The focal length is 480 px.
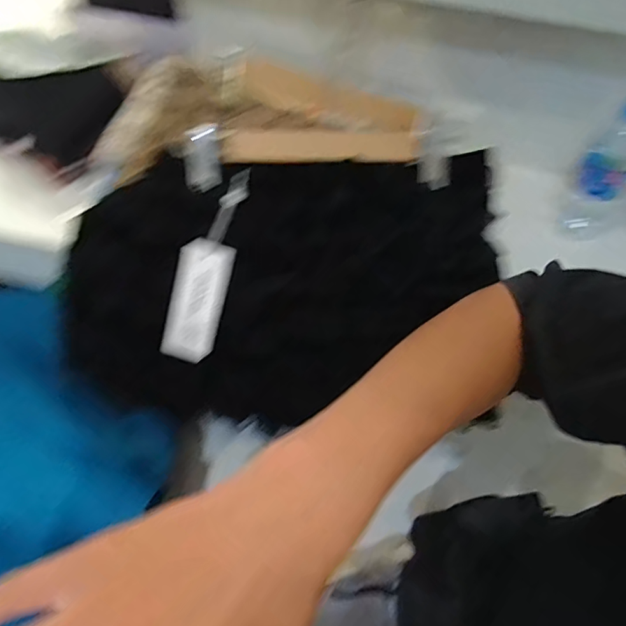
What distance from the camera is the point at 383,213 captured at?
0.505 metres

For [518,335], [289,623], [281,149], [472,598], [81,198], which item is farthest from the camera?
[81,198]

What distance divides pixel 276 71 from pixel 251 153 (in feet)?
0.276

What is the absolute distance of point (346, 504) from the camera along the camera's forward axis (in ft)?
0.668

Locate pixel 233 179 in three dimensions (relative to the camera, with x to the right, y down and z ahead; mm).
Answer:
(-81, -138, 521)

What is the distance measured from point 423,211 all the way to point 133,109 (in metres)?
0.380

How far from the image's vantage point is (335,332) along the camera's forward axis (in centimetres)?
49.6

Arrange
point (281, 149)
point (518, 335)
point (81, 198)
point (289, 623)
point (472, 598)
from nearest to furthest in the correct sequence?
point (289, 623), point (518, 335), point (472, 598), point (281, 149), point (81, 198)

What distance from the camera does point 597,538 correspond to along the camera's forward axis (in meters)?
0.421

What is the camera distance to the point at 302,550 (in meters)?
0.188

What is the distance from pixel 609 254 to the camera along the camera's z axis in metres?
0.578

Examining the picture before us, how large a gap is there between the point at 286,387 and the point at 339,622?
0.251m

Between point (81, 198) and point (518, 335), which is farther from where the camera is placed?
point (81, 198)

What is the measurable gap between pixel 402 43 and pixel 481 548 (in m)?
0.586

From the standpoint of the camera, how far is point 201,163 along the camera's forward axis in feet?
1.751

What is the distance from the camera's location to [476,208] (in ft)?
1.739

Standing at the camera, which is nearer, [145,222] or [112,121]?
[145,222]

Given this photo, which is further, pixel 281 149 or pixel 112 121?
pixel 112 121

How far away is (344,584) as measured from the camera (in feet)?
1.714

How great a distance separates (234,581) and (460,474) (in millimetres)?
608

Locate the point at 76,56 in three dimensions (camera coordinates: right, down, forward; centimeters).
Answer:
(-28.8, -31.3, 64.3)

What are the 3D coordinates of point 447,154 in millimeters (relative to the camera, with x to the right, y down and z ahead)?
(151, -176, 534)

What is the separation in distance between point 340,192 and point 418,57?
0.787 ft
